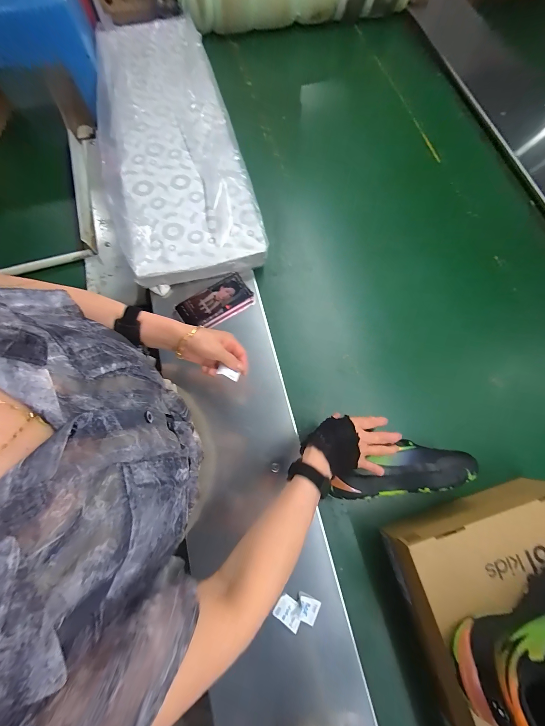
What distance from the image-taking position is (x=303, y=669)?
1.792 feet

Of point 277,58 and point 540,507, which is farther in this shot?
point 277,58

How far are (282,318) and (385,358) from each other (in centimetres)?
27.5

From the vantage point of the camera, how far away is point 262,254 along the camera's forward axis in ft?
1.952

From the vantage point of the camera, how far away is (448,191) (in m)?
0.808

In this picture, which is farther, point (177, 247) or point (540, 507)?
point (177, 247)

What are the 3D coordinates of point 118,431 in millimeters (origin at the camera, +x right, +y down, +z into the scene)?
(-133, 59, 234)

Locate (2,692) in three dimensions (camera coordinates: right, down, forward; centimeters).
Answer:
(-11.8, 14.4, 11.8)

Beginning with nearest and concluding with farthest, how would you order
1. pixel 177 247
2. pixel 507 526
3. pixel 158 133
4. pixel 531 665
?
pixel 531 665
pixel 507 526
pixel 177 247
pixel 158 133

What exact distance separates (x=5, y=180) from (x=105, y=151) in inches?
17.95

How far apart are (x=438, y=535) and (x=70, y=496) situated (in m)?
0.472

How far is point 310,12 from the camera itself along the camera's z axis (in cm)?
93.7

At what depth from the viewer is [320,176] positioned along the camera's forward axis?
3.240 ft

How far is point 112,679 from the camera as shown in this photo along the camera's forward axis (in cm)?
15.6

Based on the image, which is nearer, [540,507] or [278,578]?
[278,578]

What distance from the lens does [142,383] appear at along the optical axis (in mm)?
285

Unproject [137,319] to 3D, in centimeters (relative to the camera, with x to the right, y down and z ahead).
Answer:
(-19.8, -6.3, 39.6)

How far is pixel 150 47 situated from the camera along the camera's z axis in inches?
31.51

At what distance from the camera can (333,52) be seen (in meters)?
0.899

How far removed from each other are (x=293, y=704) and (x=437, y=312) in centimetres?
86.6

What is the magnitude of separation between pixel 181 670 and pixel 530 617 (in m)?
0.417

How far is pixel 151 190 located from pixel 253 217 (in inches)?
9.89

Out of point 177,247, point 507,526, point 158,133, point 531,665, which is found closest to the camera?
point 531,665
